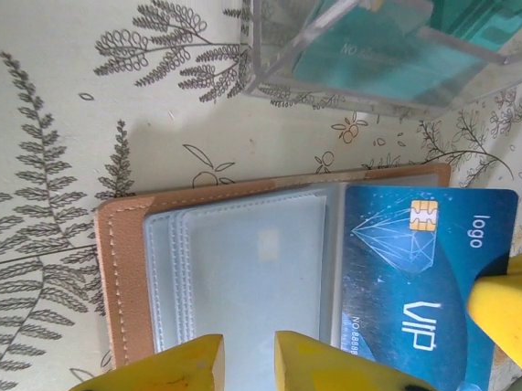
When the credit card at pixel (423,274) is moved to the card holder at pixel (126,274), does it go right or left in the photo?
Left.
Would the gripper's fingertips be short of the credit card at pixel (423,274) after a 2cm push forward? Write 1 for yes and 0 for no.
1
